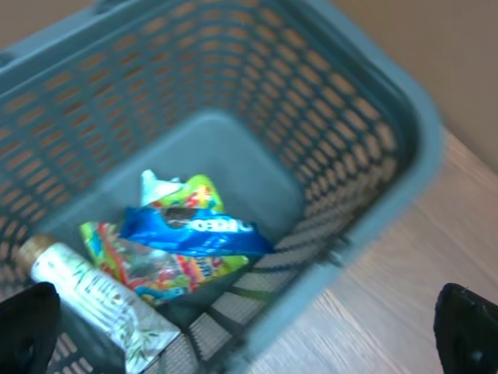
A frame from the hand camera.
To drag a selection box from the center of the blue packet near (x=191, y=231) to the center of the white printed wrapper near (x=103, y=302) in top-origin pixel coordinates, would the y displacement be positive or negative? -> positive
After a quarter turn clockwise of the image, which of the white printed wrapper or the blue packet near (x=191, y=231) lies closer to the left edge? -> the white printed wrapper
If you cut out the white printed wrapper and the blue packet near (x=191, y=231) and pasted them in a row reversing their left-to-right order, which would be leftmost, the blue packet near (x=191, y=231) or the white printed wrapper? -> the blue packet
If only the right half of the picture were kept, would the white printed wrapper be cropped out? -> yes
